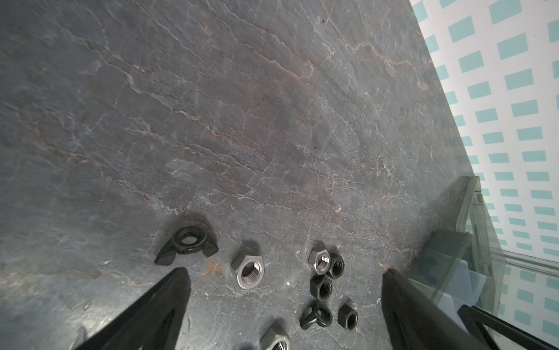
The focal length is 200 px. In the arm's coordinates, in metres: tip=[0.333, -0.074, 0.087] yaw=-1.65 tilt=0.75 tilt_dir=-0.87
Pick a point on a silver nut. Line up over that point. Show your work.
Silver nut: at (249, 271)
Where the gripper would land: (231, 239)
Offset right in the picture: about 0.015 m
Offset up in the picture: about -0.027 m
Picture right, in the arm's axes = (cos(yaw), sin(yaw)) = (cos(-1.65), sin(-1.65)) = (-0.079, -0.997)
Picture up, in the arm's axes = (-sin(yaw), cos(yaw)) = (0.997, -0.079)
Move = offset right * picture right + offset up * picture up = 0.015 * (-0.079, -0.997) + (-0.027) * (0.997, -0.079) = (-0.028, -0.013) m
Target = tip + move = (0.333, -0.074) + (-0.028, -0.013) = (0.305, -0.087) m
Length of the move = sqrt((-0.028)^2 + (-0.013)^2) = 0.031 m
Lined up already (within 0.02 m)? 0.031 >= 0.02, so no
